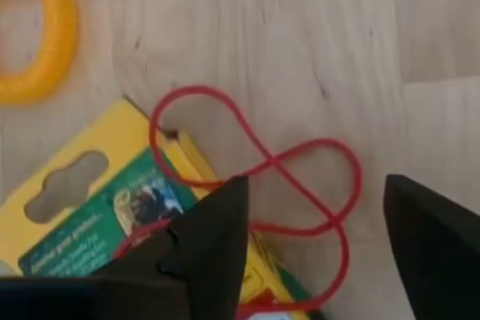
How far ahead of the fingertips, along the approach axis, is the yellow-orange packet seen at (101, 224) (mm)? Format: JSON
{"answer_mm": 14}

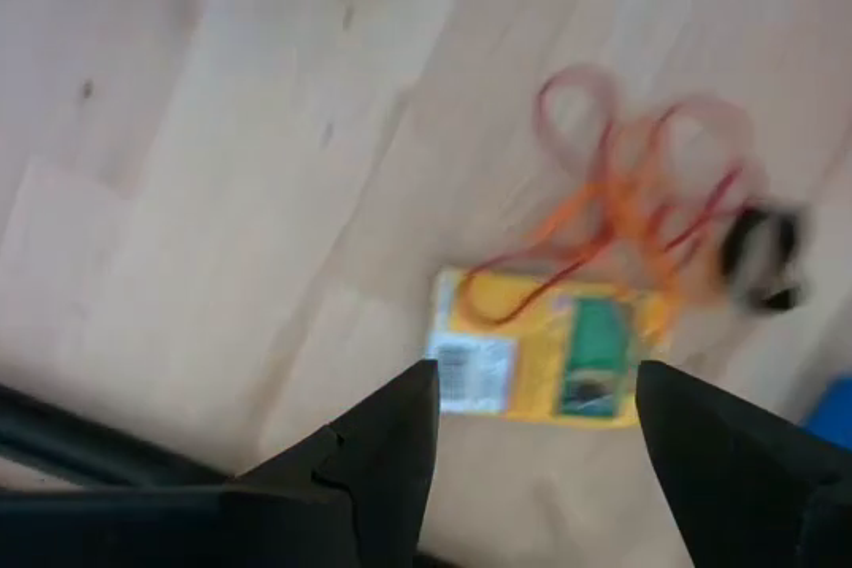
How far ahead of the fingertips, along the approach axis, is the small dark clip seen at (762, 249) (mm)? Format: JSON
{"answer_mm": 141}

